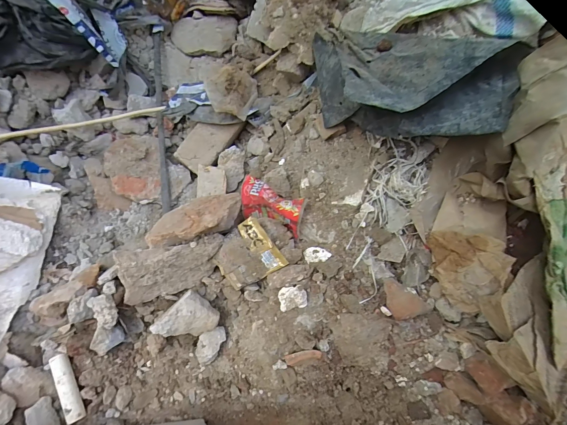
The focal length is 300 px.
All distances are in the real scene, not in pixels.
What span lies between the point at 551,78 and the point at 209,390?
567mm

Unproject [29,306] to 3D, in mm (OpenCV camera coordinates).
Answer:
(-379, 141, 450)

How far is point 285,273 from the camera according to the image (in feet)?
1.420

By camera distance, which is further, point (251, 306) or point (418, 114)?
point (251, 306)

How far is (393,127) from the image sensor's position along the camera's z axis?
1.316 feet

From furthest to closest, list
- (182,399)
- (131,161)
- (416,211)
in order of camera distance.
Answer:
(131,161), (182,399), (416,211)

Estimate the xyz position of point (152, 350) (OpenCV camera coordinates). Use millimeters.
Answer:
(-197, 208, 455)

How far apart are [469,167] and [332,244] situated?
221mm

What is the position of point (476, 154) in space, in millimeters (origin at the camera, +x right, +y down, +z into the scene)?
(263, -78, 410)

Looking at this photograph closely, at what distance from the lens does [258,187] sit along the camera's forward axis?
44.5 centimetres

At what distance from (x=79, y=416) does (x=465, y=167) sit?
631mm

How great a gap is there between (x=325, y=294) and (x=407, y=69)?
0.311 meters

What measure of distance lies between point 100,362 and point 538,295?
0.607 meters

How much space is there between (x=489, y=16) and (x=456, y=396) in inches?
21.47

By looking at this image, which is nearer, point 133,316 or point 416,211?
point 416,211

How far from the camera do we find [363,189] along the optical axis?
0.456 metres

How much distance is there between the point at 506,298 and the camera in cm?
36.3

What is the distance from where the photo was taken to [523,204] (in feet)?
1.193

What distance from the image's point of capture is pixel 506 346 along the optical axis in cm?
35.7

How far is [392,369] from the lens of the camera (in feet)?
1.505

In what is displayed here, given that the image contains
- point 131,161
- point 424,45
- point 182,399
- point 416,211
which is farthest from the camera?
point 131,161

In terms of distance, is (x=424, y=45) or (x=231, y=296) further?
(x=231, y=296)

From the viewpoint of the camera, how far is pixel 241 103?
501 mm
